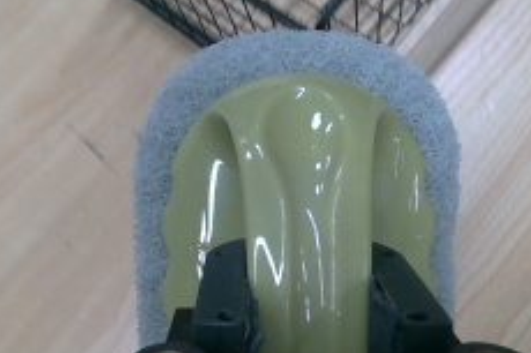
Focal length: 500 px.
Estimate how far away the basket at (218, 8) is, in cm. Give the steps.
True size ≈ 13.3 cm
Opposite edges: (151, 11), (421, 11)
Size in the image = 421 − 151 = 270 px
Distance from the camera = focal length × true size ÷ size in the image = 500 × 13.3 ÷ 270 = 24.6 cm
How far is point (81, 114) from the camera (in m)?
0.261
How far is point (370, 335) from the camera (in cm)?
8.5
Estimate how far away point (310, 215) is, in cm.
8.7
